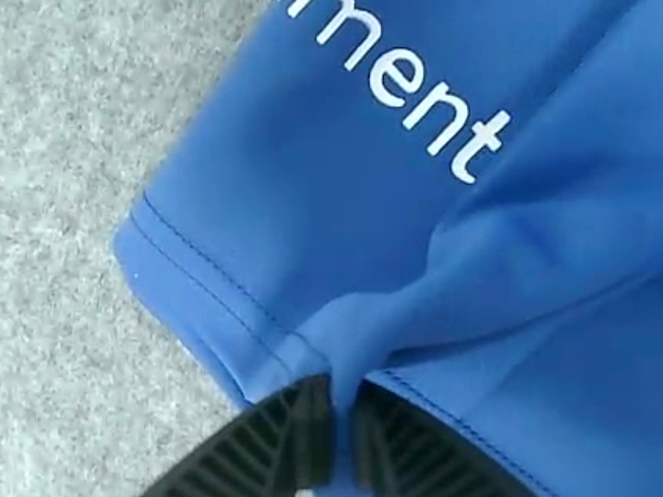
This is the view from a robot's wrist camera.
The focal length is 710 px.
<question>From this vantage point, how far off is the printed letters @ (398,93)?
A: 0.161 m B: 0.084 m</question>
<answer>A</answer>
<question>How far off is the printed letters @ (398,93) from point (47,97)?
A: 0.116 m B: 0.055 m</question>
<answer>A</answer>
<question>From this vantage point, how far off is point (582,173)?
A: 0.146 m B: 0.256 m C: 0.446 m D: 0.780 m</question>
<answer>A</answer>
<question>Find the depth of point (118,179).
A: 0.404 m B: 0.214 m C: 0.761 m</question>
<answer>B</answer>
<question>Depth comparison between point (213,206) and point (594,8): which is farther?
A: point (213,206) B: point (594,8)</question>
<answer>A</answer>
<question>Quick one: depth of point (47,97)?
A: 0.108 m B: 0.220 m C: 0.053 m</question>
<answer>B</answer>
<question>What's the camera depth reading for point (452,391)?
A: 0.159 m B: 0.079 m C: 0.040 m D: 0.020 m</question>
<answer>A</answer>
<question>How far does the camera sit from point (558,41)?
A: 0.150 m B: 0.312 m</question>
<answer>A</answer>
